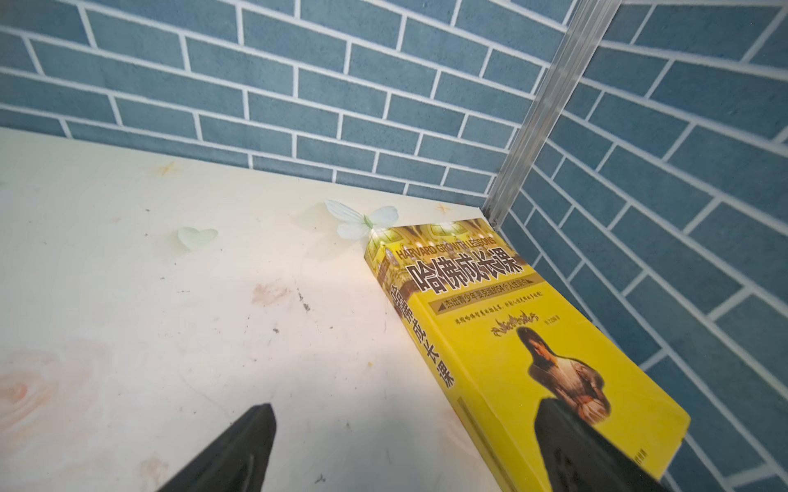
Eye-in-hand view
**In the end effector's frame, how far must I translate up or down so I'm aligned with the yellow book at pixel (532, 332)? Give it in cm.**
down: 8.2

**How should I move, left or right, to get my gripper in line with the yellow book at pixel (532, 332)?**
right

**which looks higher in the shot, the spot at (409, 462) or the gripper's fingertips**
the gripper's fingertips

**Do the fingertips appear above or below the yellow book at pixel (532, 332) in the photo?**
below

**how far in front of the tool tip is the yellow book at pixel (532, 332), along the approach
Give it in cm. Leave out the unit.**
13.4

